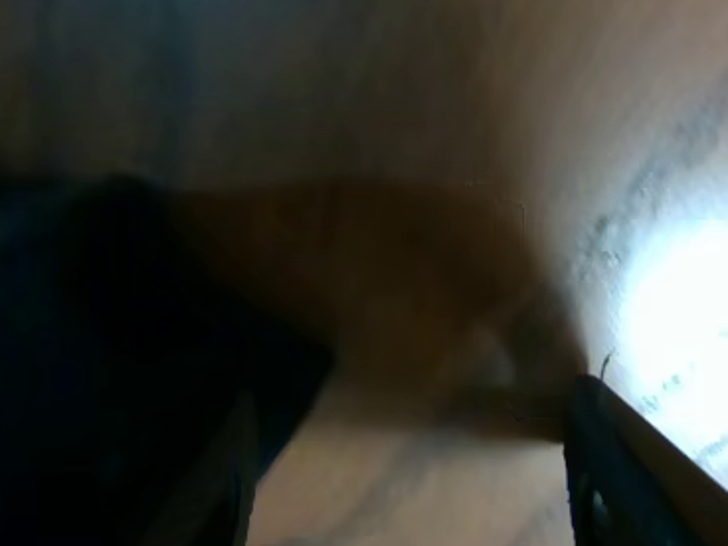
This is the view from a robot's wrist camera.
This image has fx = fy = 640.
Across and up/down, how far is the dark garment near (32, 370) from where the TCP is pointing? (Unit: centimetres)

left: 5.4 cm / up: 1.0 cm

